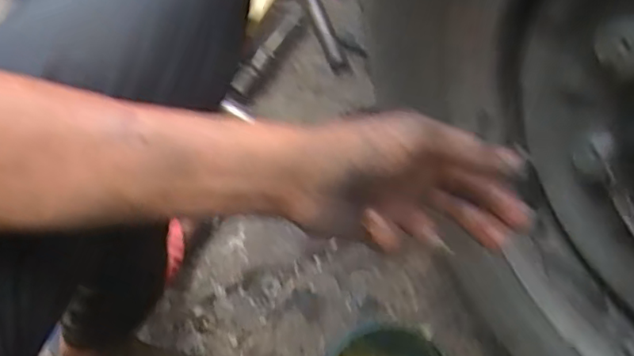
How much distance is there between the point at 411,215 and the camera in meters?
0.379

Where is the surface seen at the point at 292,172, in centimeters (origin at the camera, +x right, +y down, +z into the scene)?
(-1.4, -0.3, 34.3)

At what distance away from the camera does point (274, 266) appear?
2.521ft

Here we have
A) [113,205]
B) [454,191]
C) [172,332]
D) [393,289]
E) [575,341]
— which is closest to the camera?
[113,205]

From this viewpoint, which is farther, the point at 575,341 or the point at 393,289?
the point at 393,289

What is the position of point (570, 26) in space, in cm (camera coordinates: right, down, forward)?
(17.7, -10.6, 45.1)

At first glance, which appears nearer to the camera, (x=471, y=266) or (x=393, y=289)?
(x=471, y=266)

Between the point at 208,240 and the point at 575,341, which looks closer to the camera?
the point at 575,341

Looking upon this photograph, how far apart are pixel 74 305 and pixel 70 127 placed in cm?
33.0

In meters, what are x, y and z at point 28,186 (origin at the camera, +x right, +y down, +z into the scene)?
(-0.150, 0.004, 0.306)

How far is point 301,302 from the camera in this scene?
745mm

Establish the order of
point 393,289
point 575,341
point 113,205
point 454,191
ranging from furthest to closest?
point 393,289, point 575,341, point 454,191, point 113,205

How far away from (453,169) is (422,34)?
0.223 metres

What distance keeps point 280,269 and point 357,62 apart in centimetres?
34.3

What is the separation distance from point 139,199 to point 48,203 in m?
0.048

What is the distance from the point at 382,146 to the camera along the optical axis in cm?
34.2

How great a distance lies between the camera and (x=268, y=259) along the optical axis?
78.2cm

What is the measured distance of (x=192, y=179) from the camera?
33.8 cm

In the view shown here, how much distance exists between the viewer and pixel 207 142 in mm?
339

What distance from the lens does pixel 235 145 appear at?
13.43 inches

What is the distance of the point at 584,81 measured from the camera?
45.2 cm

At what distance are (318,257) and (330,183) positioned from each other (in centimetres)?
43.8

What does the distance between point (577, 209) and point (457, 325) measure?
305mm
